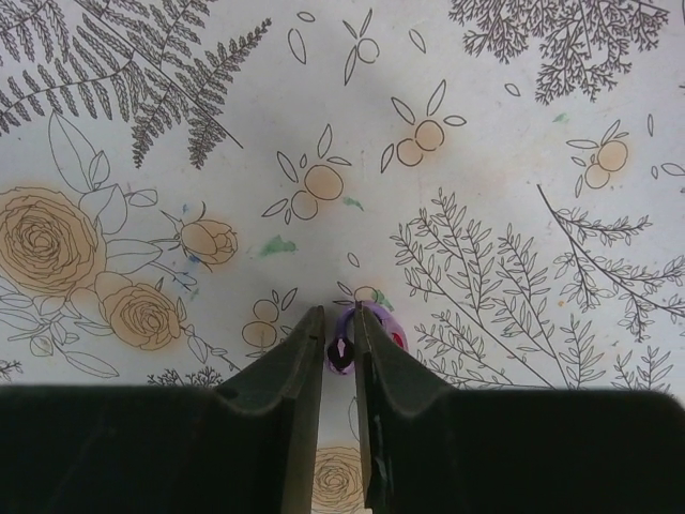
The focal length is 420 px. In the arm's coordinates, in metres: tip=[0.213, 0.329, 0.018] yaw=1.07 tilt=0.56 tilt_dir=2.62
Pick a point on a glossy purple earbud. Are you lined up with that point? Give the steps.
Glossy purple earbud: pixel (340, 348)
Where the gripper would land: (339, 311)
Offset right in the image ≈ 0.001 m
Offset up in the image ≈ -0.012 m
Image right, in the arm's axes = (cos(yaw), sin(yaw)) = (cos(1.07), sin(1.07)) = (0.480, 0.877)
Image up, in the arm's axes = (-sin(yaw), cos(yaw)) = (-0.877, 0.480)
Move = offset right * image right + offset up * image up = 0.001 * (0.480, 0.877) + (-0.012) * (-0.877, 0.480) = (0.011, -0.005) m
Target = tip + move = (0.213, 0.329) + (0.011, -0.005) = (0.224, 0.324) m
Distance to move = sqrt(0.011^2 + (-0.005)^2) = 0.012 m
Lined up (within 0.02 m)? 0.012 < 0.02, so yes
